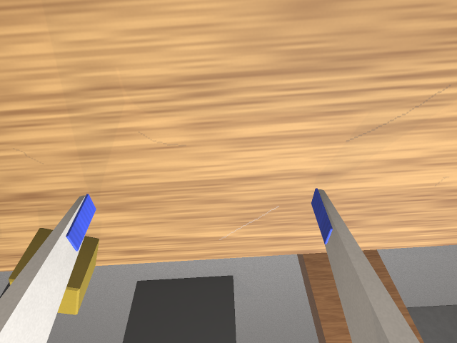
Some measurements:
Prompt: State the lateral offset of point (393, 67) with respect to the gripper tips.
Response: 67 mm to the right.

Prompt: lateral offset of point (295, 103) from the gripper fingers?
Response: 35 mm to the right.

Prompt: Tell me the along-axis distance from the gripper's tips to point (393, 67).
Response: Approximately 6 mm.

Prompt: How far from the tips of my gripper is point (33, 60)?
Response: Approximately 78 mm.

